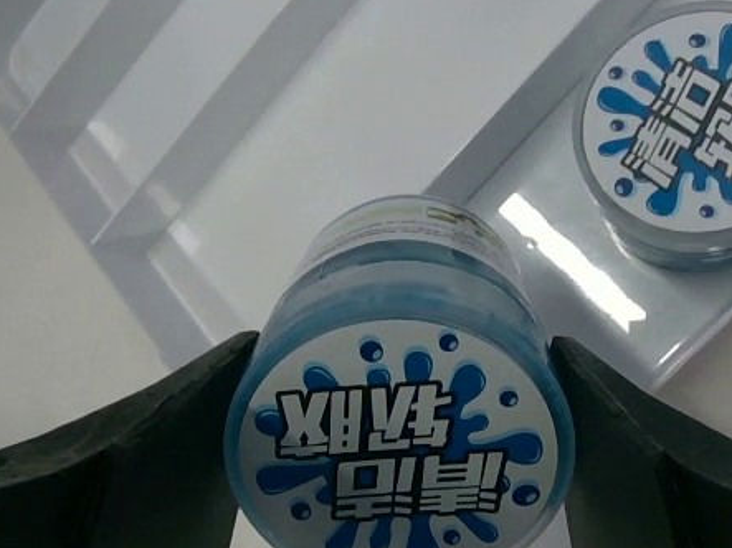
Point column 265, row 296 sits 290 mm from the camera.
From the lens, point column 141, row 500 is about 88 mm away.
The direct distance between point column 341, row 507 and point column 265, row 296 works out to 178 mm.
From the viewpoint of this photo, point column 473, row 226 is 152 mm away.
